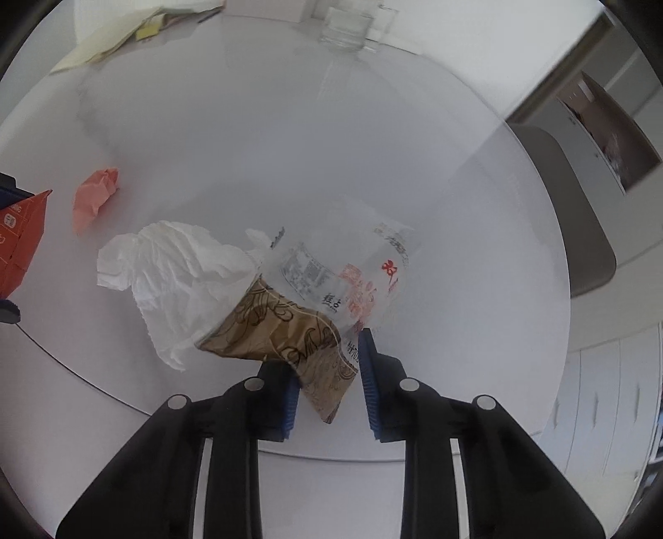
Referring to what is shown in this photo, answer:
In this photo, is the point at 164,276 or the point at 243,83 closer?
the point at 164,276

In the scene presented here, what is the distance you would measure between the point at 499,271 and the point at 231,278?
25.4 centimetres

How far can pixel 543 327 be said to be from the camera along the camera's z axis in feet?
0.76

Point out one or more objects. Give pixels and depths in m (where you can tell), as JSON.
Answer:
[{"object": "pink paper wad", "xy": [95, 194]}, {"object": "glass container", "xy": [346, 20]}, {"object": "clear snack bag", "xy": [331, 282]}, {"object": "crumpled white tissue", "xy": [178, 270], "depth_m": 0.124}]

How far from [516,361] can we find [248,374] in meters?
0.25

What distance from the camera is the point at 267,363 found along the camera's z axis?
0.303ft

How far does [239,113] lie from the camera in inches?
8.19

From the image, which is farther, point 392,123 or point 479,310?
point 392,123

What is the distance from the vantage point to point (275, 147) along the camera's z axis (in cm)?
20.2

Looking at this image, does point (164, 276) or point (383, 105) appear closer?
point (164, 276)

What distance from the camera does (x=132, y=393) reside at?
111mm

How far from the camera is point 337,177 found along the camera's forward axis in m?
0.21

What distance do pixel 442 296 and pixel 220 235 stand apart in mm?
177

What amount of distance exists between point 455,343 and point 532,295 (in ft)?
0.52

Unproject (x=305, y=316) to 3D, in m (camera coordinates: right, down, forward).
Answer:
(-0.010, 0.017, 0.099)

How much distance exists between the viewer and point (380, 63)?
0.35 m

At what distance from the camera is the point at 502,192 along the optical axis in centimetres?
29.2

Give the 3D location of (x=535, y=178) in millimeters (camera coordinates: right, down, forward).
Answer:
(428, -199, 378)
